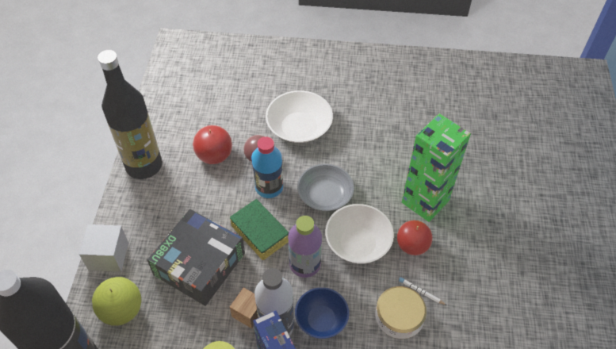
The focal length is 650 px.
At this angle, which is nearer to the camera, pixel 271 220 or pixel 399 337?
pixel 399 337

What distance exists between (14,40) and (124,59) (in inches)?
18.23

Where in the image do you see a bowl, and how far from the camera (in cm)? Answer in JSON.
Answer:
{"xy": [359, 233], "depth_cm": 123.2}

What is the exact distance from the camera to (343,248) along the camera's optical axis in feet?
3.980

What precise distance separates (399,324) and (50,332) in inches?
21.48

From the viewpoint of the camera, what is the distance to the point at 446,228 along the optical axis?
4.083ft

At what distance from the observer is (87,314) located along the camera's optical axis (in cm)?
114.1

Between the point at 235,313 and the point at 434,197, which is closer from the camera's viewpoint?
the point at 235,313

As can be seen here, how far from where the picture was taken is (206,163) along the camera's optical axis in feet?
4.370

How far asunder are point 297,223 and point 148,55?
164.8 centimetres

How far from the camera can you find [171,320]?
113.5cm

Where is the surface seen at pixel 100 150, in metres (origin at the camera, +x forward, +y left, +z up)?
(2.253, 0.717, 0.084)

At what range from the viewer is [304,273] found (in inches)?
46.02

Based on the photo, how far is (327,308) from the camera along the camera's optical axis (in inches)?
45.06

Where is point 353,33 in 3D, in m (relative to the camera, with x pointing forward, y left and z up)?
(2.597, -0.183, 0.561)

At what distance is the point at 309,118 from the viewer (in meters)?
1.397

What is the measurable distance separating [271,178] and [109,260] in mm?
325

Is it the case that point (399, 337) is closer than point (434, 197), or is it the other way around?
point (399, 337)
